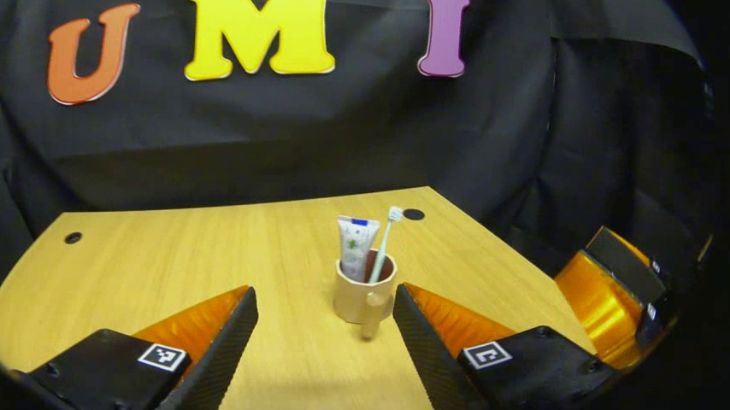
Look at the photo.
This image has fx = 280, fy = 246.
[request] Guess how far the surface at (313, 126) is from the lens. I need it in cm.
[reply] 53.5 centimeters
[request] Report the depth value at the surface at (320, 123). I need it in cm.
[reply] 53.4 centimeters
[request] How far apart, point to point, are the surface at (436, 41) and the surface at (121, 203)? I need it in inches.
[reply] 35.6 inches
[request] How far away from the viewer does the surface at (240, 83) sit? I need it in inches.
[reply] 18.2 inches
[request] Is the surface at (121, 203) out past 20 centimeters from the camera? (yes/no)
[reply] Yes
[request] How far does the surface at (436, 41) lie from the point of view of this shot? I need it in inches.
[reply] 19.2 inches
